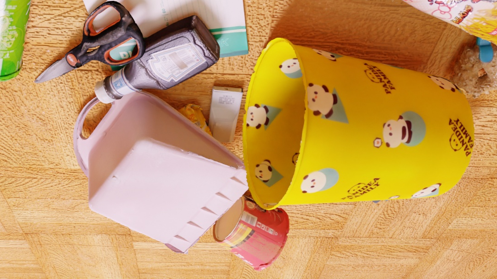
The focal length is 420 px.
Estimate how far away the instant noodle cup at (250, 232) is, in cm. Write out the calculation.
Endpoints: (222, 215), (278, 257)
Actual size ≈ 14.4 cm
Apparent size = √((278 - 222)² + (257 - 215)²) = 70 px
Distance = focal length × actual size / apparent size = 420 × 14.4 / 70 = 86.4 cm
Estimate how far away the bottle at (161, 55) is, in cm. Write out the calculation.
Endpoints: (96, 97), (211, 34)
Actual size ≈ 18.7 cm
Apparent size = √((211 - 96)² + (97 - 34)²) = 131 px
Distance = focal length × actual size / apparent size = 420 × 18.7 / 131 = 60.0 cm
